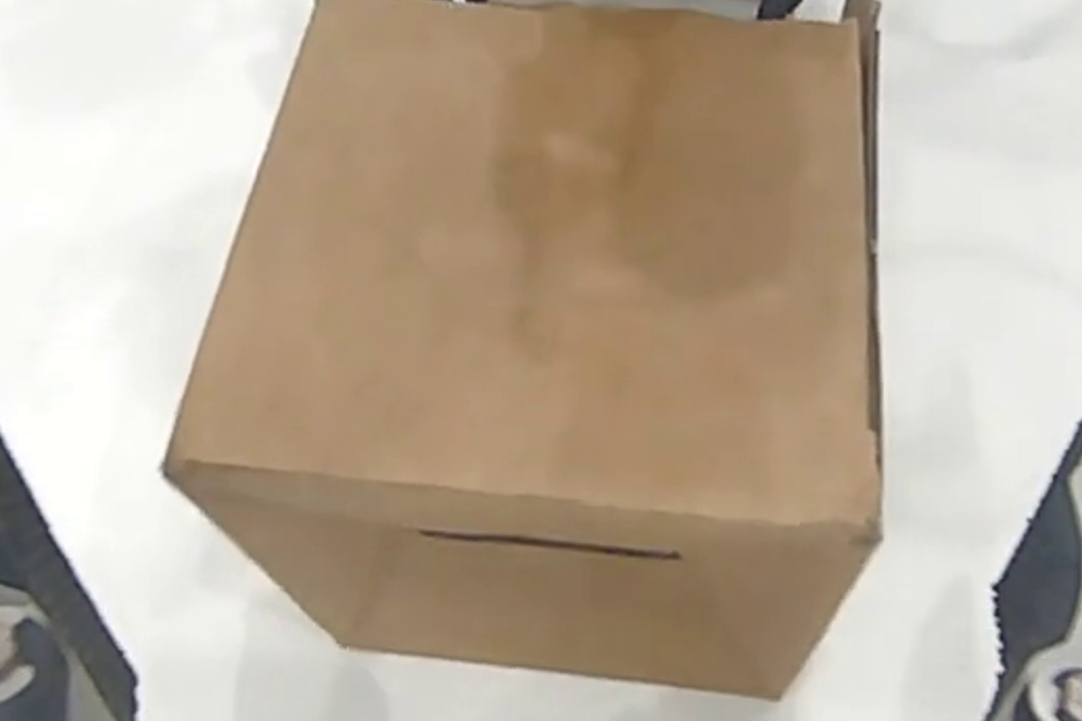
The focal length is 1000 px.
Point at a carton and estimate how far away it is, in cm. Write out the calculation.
Location: (556, 264)
Endpoints: (224, 269), (877, 325)
Apparent size = sqrt((877 - 224)**2 + (325 - 269)**2) = 655 px
Actual size ~ 7.8 cm
Distance from the camera = focal length * actual size / apparent size = 1000 * 7.8 / 655 = 11.9 cm
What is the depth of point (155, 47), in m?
0.262
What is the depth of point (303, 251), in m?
0.122
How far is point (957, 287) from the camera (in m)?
0.214
